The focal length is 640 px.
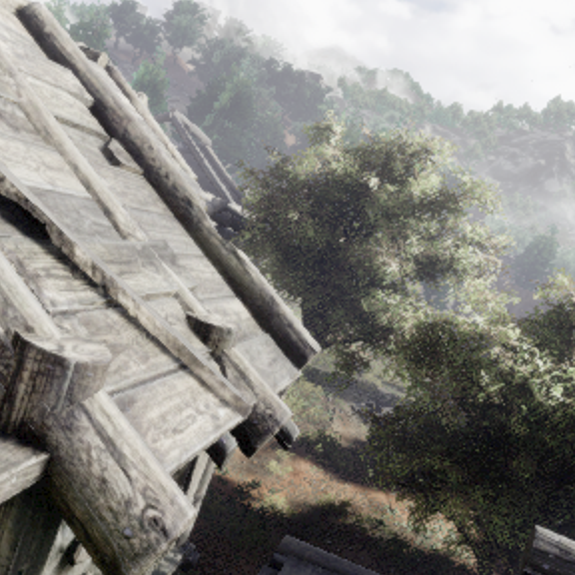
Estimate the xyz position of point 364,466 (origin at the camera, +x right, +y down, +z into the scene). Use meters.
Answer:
(2.22, 5.53, 20.06)

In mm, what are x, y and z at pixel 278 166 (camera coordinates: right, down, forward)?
(-425, -3705, 20308)

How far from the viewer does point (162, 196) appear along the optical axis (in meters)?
7.94

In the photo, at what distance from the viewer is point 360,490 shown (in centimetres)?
1849

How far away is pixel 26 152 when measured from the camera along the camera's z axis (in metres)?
5.32

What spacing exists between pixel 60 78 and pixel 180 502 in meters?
6.06

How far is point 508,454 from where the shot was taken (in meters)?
11.0

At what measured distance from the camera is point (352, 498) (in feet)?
58.2

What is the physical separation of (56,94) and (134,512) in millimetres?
5544

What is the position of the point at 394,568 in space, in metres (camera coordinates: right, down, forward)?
(2.41, 6.64, 15.37)

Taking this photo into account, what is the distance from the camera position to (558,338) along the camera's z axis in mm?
12815

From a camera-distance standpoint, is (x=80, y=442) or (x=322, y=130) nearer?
(x=80, y=442)

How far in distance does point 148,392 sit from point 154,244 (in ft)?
7.40

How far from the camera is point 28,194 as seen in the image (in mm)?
4373

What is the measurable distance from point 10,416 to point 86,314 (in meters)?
1.16

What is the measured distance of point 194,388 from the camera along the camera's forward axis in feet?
15.8

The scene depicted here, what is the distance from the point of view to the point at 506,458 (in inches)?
444

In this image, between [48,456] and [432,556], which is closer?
[48,456]

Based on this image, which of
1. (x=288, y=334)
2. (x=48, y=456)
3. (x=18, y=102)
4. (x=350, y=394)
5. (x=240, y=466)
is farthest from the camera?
(x=350, y=394)

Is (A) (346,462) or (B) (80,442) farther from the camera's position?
(A) (346,462)

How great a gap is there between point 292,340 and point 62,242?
3.83 m

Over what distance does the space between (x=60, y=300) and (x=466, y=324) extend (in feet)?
29.7

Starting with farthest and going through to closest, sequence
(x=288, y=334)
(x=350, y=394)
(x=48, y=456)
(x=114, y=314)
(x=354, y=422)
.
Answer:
1. (x=350, y=394)
2. (x=354, y=422)
3. (x=288, y=334)
4. (x=114, y=314)
5. (x=48, y=456)
